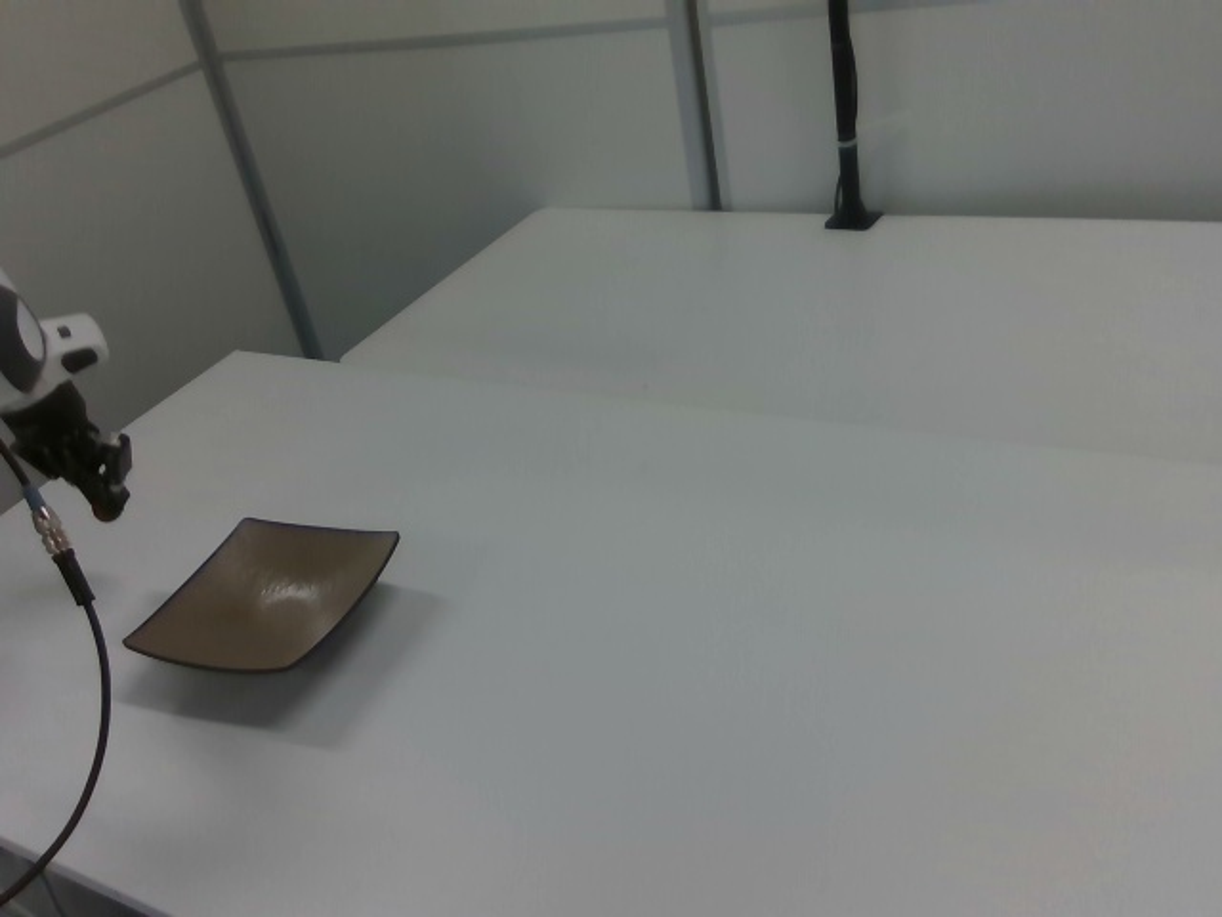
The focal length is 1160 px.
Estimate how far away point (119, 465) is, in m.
1.22
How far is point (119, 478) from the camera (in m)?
1.23
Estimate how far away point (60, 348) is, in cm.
112.8
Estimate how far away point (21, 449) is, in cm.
123.0
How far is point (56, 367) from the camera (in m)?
1.13
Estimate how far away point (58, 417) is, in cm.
116.0
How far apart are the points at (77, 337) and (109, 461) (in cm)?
13.8
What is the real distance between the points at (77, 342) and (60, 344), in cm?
1.5
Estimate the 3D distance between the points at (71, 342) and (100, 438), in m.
0.11
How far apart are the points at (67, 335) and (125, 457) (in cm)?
14.5
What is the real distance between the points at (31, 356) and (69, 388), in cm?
15.1
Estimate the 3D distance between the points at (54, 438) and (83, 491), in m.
0.12
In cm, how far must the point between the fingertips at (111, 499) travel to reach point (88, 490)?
2.6
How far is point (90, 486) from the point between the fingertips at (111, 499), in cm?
2.6
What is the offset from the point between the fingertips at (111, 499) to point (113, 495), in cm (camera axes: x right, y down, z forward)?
1.4, -0.5, -2.7
